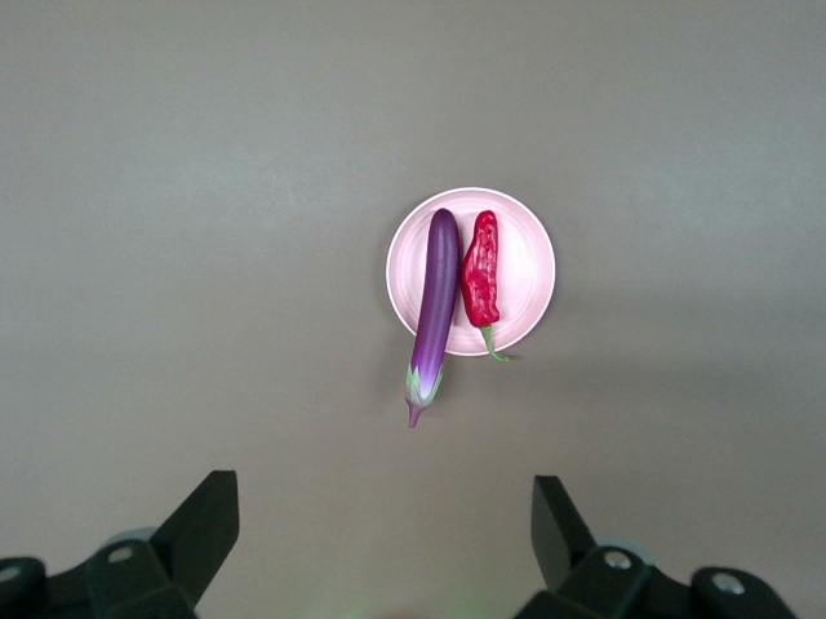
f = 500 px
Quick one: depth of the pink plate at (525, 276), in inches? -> Around 23.7 in.
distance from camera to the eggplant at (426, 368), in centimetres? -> Around 55.7 cm.
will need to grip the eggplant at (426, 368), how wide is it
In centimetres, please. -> Around 3.6 cm.
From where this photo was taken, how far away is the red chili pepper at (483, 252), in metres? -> Around 0.563 m.
